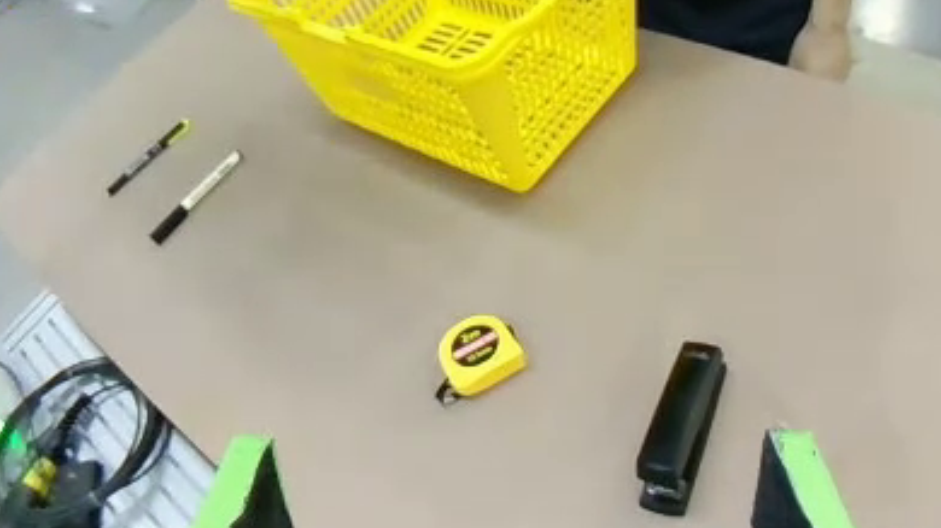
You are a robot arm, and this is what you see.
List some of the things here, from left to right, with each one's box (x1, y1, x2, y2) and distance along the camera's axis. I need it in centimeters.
- yellow tape measure: [437, 316, 526, 405], 66.8 cm
- black stapler: [637, 342, 726, 516], 54.6 cm

